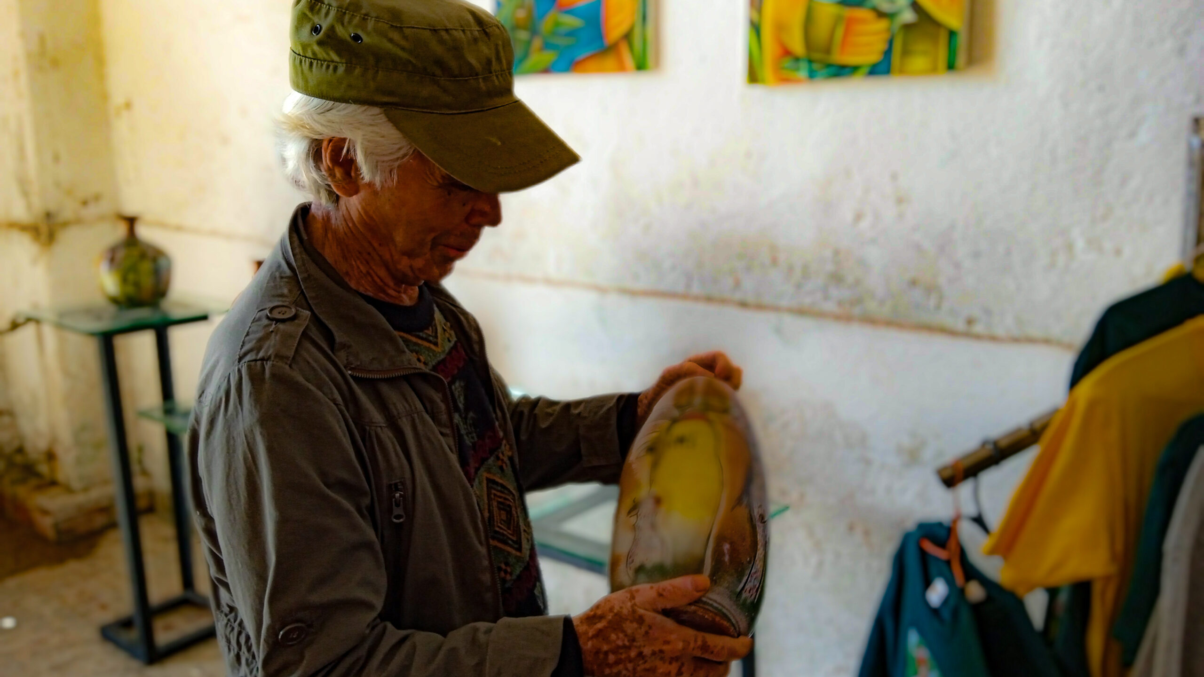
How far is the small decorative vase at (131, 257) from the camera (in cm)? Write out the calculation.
Edges: (134, 216), (134, 307)
Physical size ≈ 29.0 cm
Apparent size = 307 - 216 = 91 px
Focal length ≈ 970 px
Depth = focal length · physical size / apparent size = 970 · 29.0 / 91 = 309.1 cm
